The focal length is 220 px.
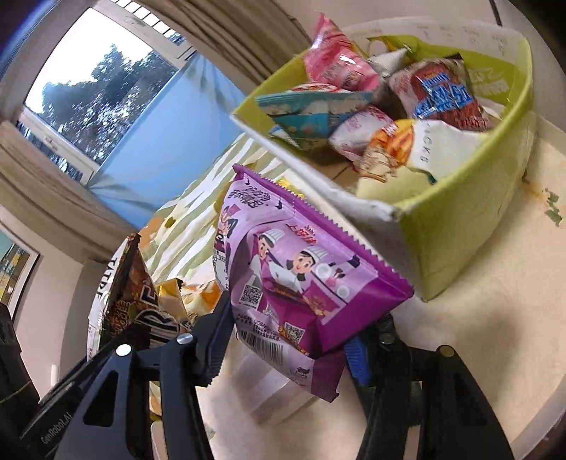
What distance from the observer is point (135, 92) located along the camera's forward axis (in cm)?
83.8

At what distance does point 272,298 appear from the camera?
0.307 ft

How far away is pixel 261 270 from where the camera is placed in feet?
0.309

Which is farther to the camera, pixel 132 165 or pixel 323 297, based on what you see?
pixel 132 165

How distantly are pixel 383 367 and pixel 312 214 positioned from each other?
0.069 metres

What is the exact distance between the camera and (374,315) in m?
0.070

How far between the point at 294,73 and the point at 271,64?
102.2 centimetres

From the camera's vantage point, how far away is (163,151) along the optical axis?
3.679 feet

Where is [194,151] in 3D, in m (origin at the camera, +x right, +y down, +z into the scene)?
(-0.554, -0.563, 1.202)

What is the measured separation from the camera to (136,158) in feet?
3.501

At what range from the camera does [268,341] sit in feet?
0.334

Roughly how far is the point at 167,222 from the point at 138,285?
0.951 metres

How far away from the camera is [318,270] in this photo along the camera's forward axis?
78 mm

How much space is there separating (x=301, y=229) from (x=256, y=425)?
196 millimetres

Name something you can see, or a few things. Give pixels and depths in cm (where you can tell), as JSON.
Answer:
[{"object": "purple snack pack", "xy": [294, 276], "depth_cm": 8.2}, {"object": "white-and-orange packet", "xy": [407, 145]}, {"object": "light blue packet", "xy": [311, 110]}, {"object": "pink packet", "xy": [336, 60]}, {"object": "red-and-blue packet", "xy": [442, 96]}]

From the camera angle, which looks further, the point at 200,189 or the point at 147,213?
the point at 147,213

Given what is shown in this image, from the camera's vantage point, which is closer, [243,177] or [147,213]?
[243,177]

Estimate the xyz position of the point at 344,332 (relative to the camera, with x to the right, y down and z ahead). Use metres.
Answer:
(0.024, 0.036, 0.078)
